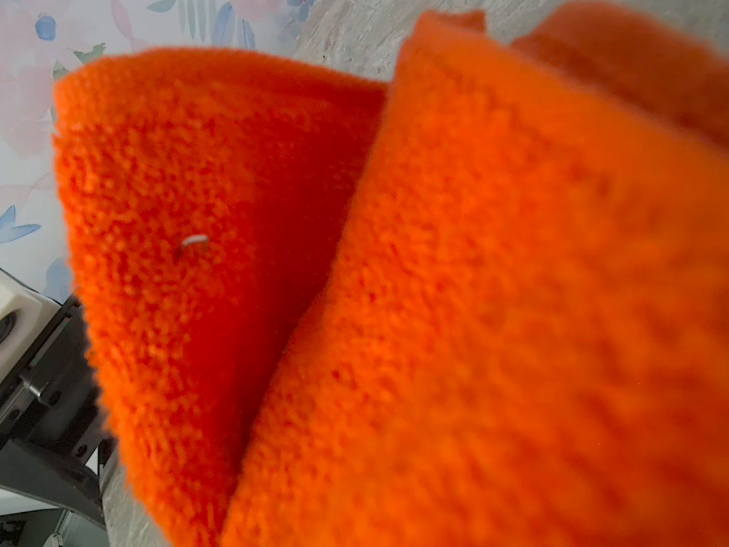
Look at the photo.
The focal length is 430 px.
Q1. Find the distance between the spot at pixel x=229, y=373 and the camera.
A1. It's about 2.5 inches away.

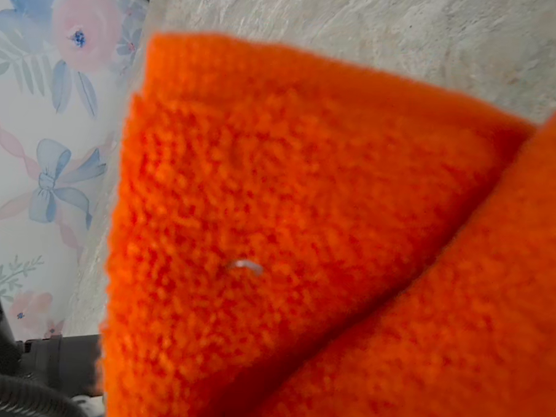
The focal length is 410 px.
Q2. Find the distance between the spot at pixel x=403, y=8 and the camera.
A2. It's about 15.4 inches away.

